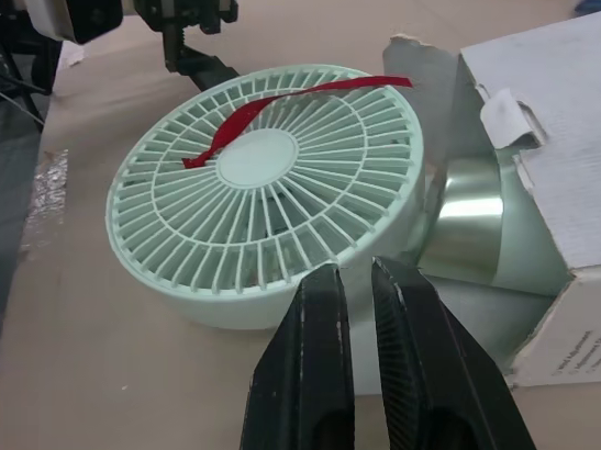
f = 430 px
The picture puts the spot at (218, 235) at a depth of 0.17 meters.
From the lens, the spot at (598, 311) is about 0.13 meters away.
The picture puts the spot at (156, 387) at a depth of 0.20 meters.
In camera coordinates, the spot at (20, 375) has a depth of 0.22 meters.
